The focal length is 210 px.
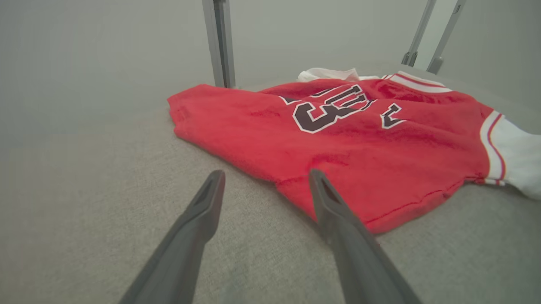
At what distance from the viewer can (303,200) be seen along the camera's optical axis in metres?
0.153

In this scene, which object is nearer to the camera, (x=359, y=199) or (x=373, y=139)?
(x=359, y=199)

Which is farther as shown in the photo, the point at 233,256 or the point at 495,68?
the point at 495,68

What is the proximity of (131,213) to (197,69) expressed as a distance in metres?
0.513

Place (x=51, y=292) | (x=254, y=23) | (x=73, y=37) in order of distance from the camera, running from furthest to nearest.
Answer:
1. (x=254, y=23)
2. (x=73, y=37)
3. (x=51, y=292)

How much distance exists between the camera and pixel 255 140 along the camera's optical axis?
20.9cm

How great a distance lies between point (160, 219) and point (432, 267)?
20.2 cm

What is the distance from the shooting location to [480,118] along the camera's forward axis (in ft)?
0.802

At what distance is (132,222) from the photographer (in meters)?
0.157

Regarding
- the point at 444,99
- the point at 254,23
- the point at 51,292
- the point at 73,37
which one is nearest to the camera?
the point at 51,292

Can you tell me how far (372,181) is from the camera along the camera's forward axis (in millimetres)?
175

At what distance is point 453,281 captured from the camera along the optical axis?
0.442ft

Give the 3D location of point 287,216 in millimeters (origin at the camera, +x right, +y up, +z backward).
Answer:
(13, -51, -164)

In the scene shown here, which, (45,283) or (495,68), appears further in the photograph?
(495,68)

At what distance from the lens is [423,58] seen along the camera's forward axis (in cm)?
108.8

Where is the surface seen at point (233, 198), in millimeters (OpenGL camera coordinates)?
(-31, -39, -176)

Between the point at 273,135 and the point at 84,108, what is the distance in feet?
1.736

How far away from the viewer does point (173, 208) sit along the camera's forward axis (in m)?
0.167

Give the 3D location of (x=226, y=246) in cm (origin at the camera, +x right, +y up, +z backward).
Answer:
(-3.1, -6.6, -14.5)

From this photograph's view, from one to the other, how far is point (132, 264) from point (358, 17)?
37.72 inches

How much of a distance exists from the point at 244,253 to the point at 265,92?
0.223m

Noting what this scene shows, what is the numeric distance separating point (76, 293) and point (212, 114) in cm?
19.3

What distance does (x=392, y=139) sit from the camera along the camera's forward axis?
8.63 inches
